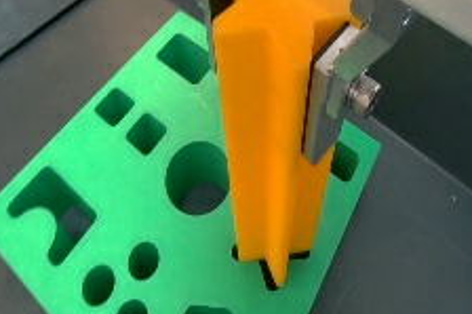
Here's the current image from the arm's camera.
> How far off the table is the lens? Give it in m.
0.272
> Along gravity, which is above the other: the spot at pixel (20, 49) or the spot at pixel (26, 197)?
spot at pixel (26, 197)
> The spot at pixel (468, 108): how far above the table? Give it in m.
0.057
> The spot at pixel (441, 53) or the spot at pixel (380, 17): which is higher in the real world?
spot at pixel (380, 17)
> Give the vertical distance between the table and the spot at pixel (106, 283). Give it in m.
0.030
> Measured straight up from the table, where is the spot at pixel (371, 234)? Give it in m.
0.000
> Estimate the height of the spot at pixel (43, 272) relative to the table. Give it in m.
0.049
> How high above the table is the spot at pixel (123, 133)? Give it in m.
0.049
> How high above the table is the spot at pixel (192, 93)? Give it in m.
0.049
